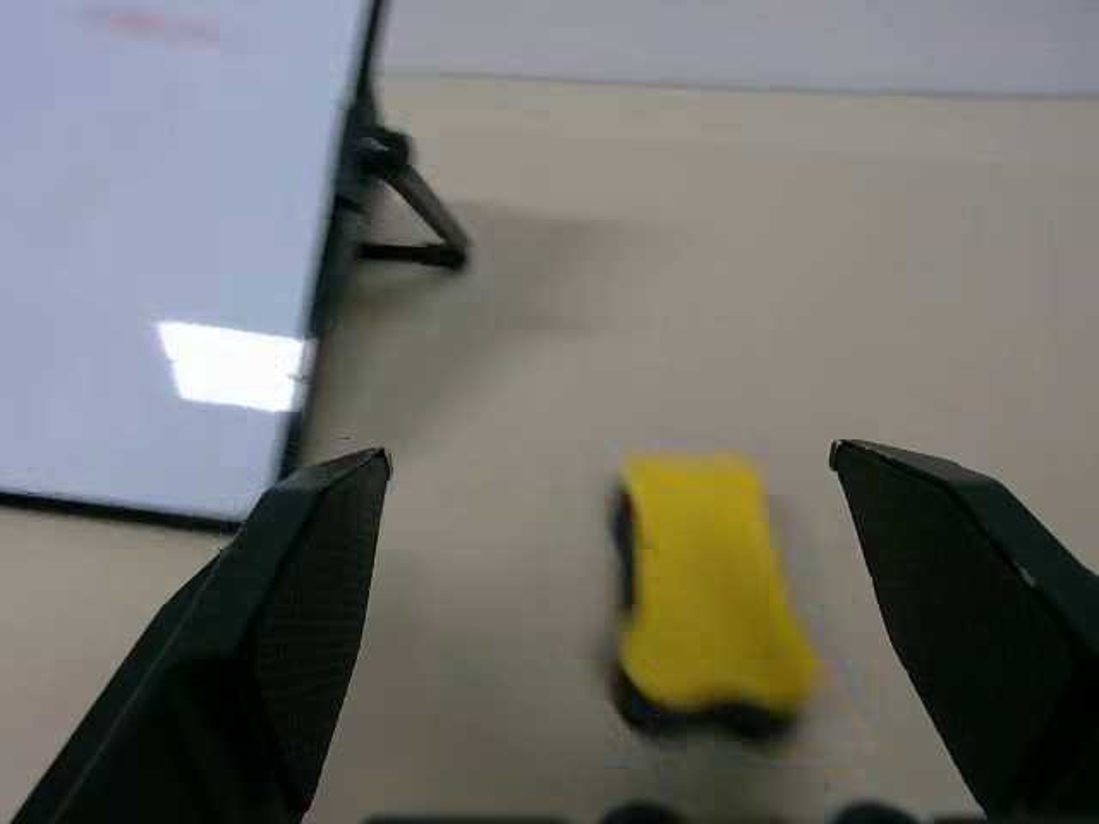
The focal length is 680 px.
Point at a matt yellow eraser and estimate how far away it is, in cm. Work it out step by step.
Position in the image: (708, 582)
Edge pixels: (619, 598), (793, 600)
Size in the image = √((793 − 619)² + (600 − 598)²) = 174 px
Actual size ≈ 4.0 cm
Distance from the camera = focal length × actual size ÷ size in the image = 680 × 4.0 ÷ 174 = 15.6 cm
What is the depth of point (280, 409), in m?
0.180
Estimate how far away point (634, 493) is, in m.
0.179
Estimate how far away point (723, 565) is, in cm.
15.9
